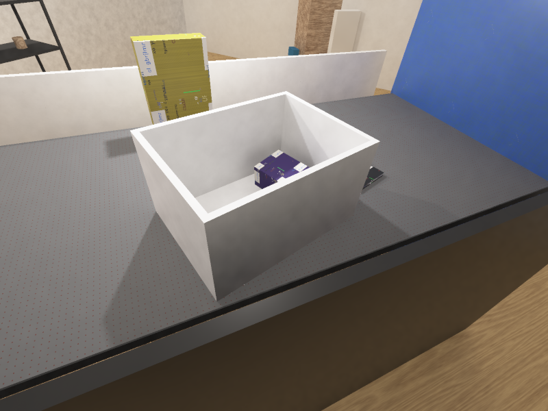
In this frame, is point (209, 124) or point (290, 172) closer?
point (209, 124)

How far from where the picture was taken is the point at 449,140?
1056 millimetres

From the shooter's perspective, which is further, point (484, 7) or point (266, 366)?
point (484, 7)

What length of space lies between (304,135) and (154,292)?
0.51 metres

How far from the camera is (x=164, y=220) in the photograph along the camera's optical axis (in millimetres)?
649

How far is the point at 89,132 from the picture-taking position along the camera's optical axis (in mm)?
1058

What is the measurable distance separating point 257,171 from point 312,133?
0.553ft

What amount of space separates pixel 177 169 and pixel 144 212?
0.14 meters

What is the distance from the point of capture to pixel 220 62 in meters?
1.09

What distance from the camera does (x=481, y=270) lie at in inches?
21.96

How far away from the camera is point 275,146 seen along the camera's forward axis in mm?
815

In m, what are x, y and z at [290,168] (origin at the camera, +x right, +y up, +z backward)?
(0.043, 0.095, -0.708)

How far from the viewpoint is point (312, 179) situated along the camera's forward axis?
0.49 metres

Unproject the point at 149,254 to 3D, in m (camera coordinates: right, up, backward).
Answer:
(-0.268, -0.105, -0.599)

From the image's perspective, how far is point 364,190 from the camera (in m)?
0.80

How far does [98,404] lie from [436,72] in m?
1.42

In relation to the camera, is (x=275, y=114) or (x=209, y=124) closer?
(x=209, y=124)

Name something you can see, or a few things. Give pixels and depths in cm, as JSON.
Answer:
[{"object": "box", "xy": [174, 75], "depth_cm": 83.0}]
